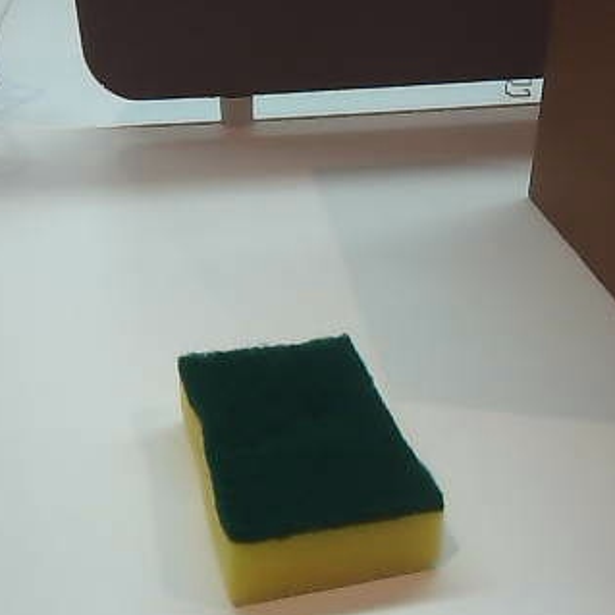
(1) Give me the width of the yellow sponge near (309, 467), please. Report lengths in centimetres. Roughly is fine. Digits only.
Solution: 7
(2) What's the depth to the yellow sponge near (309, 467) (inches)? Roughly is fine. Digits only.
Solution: 11
